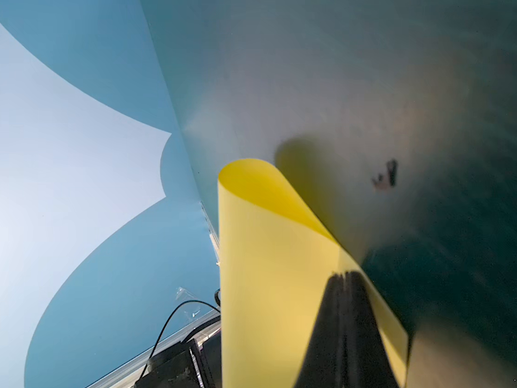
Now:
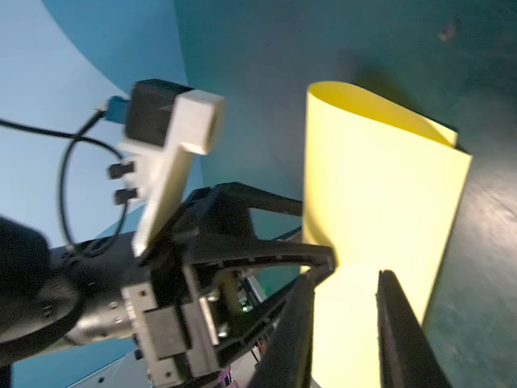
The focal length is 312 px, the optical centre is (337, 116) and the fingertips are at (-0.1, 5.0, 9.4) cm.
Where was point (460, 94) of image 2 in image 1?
[405, 277]
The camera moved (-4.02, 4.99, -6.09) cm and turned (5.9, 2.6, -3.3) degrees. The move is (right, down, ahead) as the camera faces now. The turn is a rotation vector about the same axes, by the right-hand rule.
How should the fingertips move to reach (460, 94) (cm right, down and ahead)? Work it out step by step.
Match in image 1: (405, 277)
Lens distortion: small
Corrected for the turn = (405, 277) rotated by (-5.9, -2.6, 3.3) degrees = (383, 322)
Parallax in y = 322 - 94 = 228 px
Pixels from centre = 322 - 116 = 206 px
Depth = (focal length * move down - pixels from centre * move ahead) / parallax = (312 * 4.99 - 206 * (-6.09)) / 228 = (1556.88 - (-1254.54)) / 228 = 2811.42 / 228 = 12.3 cm
Right of the camera = (x - centre x) * depth / focal length = (460 - 337) * 12.3 / 312 = 4.8 cm
Down from the camera = (y - centre y) * depth / focal length = (94 - 116) * 12.3 / 312 = -0.9 cm
Offset = (right, down, depth) - fingertips = (4.8, -0.9, 12.3) - (-0.1, 5.0, 9.4) = (4.9, -5.9, 2.9) cm
If I closed now, would that point be between the fingertips? no
